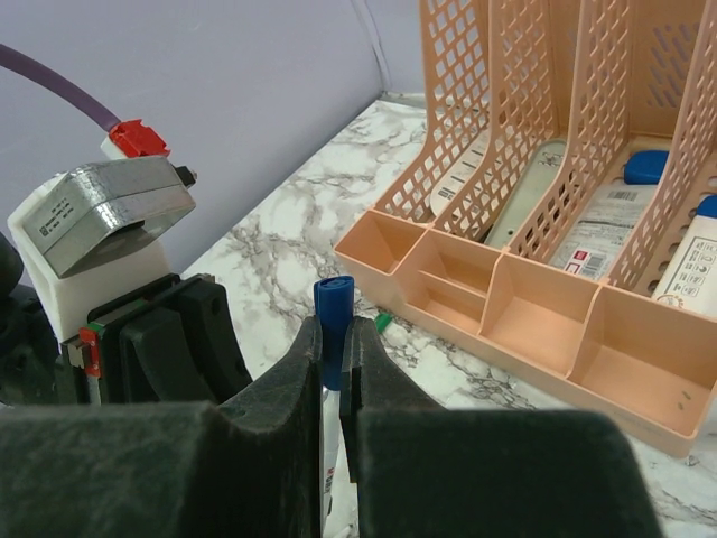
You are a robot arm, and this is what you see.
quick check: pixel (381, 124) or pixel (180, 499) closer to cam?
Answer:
Pixel (180, 499).
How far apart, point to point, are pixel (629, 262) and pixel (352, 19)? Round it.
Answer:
61cm.
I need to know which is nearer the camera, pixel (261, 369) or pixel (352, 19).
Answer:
Pixel (261, 369).
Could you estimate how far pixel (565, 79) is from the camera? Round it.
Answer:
49cm.
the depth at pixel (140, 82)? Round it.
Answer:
59cm.
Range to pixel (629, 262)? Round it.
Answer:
35cm.
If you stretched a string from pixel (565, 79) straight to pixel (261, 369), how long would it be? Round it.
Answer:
48cm.
